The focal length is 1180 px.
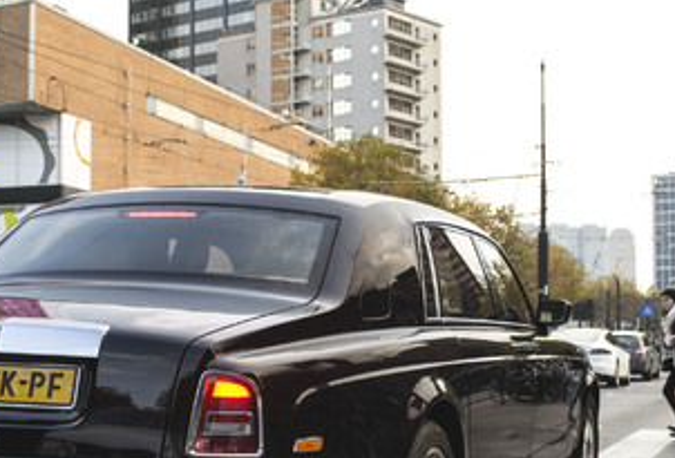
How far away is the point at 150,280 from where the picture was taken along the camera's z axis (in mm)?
4121

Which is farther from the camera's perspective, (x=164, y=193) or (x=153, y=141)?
(x=153, y=141)

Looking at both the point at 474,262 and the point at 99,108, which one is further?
the point at 99,108

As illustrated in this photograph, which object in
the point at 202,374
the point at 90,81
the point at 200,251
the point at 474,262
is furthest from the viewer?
the point at 90,81

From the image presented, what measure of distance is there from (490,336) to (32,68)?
43.0 m

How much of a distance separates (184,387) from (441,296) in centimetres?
171

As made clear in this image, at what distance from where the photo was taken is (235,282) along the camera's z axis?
4.11 meters

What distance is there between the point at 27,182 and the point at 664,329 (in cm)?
3718

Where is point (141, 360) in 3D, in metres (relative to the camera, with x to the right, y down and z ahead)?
(-0.57, 0.38, 3.40)

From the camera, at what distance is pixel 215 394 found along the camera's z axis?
11.0 ft

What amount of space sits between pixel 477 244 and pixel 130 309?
2.52 m

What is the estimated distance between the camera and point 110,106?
50.0 meters

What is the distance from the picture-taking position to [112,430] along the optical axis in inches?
132

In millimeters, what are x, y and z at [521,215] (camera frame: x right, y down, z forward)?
(8626, -620, 55475)

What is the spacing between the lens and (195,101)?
57.2 m

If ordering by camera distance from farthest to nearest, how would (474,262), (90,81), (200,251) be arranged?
1. (90,81)
2. (474,262)
3. (200,251)

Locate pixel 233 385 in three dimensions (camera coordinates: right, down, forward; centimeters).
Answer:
(-30, 45, 338)

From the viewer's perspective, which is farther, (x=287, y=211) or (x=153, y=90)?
(x=153, y=90)

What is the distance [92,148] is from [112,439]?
4641 cm

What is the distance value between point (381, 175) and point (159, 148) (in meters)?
10.3

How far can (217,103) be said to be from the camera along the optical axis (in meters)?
59.7

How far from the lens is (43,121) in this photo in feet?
155

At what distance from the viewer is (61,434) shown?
132 inches
